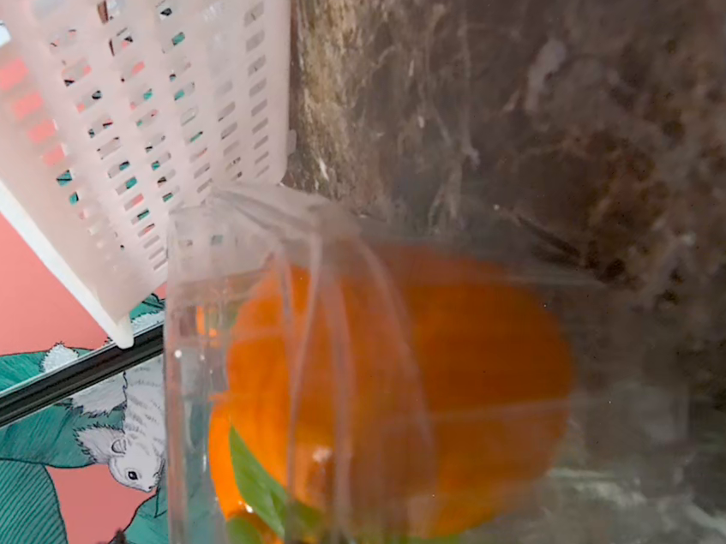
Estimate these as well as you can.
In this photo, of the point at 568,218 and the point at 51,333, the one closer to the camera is the point at 568,218.
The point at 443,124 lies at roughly 0.152 metres from the camera.
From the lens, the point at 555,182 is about 0.126 metres away.
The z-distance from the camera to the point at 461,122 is 0.145 metres.
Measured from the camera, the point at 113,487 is 0.734 metres away.
